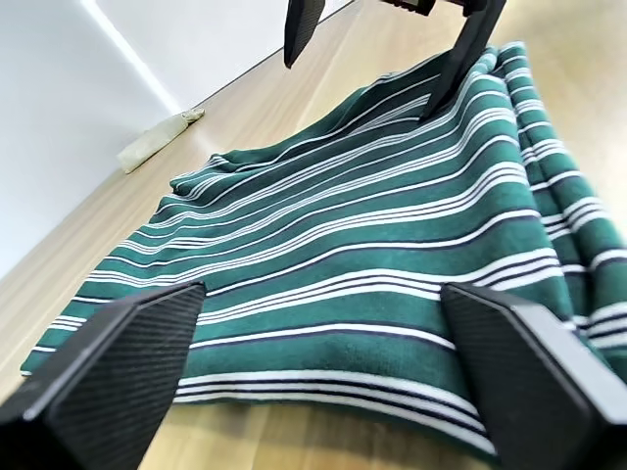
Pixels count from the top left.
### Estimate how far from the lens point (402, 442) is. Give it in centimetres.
9.2 centimetres.

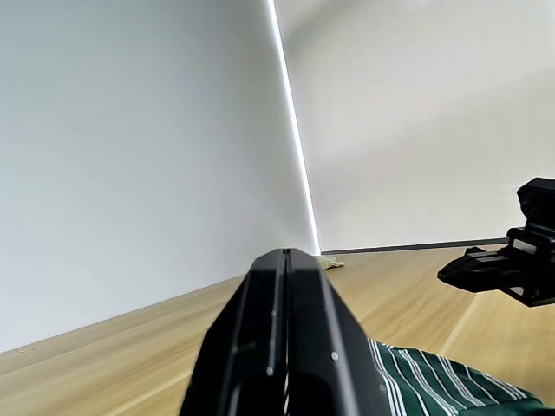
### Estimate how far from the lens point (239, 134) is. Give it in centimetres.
91.8 centimetres.

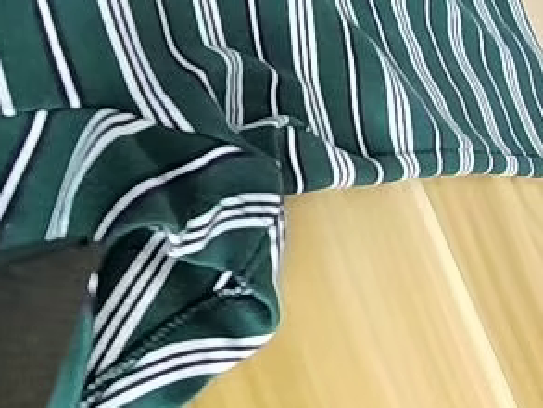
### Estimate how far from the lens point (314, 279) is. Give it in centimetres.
19.8 centimetres.

